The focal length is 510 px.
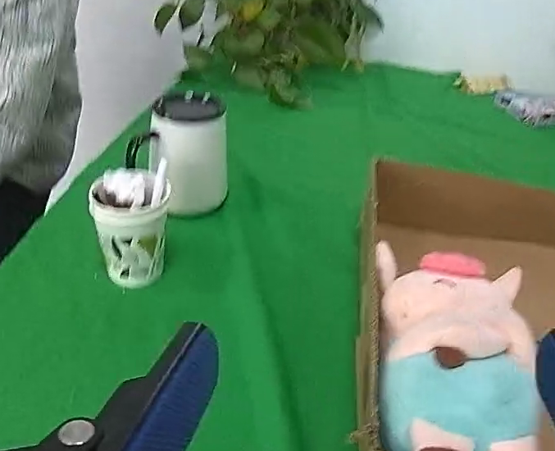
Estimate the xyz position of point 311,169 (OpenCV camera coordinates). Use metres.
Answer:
(0.040, -0.067, 0.601)

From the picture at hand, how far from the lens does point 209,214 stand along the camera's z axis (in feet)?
1.636

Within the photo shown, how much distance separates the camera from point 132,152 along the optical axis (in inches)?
17.21

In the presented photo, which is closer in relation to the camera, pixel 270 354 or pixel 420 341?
pixel 420 341

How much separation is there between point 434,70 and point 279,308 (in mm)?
871

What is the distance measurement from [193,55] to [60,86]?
0.915 ft

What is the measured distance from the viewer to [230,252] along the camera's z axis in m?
0.450

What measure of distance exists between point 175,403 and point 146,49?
1.189 metres

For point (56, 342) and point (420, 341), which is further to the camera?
point (56, 342)

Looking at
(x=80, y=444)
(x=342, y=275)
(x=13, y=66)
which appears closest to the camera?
(x=80, y=444)

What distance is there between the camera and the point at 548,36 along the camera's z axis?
0.976 metres

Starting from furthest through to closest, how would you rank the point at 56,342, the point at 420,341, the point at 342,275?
the point at 342,275
the point at 56,342
the point at 420,341

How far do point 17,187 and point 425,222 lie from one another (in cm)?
59.8

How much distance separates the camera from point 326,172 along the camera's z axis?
0.601 metres

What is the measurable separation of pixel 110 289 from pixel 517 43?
1021mm

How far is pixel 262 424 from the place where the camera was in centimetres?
30.0

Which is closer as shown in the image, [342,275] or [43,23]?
[342,275]

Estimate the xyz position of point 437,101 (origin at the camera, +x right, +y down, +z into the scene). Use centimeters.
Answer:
(29.4, -23.2, 88.6)

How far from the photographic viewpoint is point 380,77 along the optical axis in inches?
38.61

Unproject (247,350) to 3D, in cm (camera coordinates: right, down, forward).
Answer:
(-2.3, 8.8, 35.1)

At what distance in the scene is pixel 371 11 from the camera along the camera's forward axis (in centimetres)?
102.3

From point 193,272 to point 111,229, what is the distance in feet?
0.282

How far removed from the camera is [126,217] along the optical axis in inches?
14.22
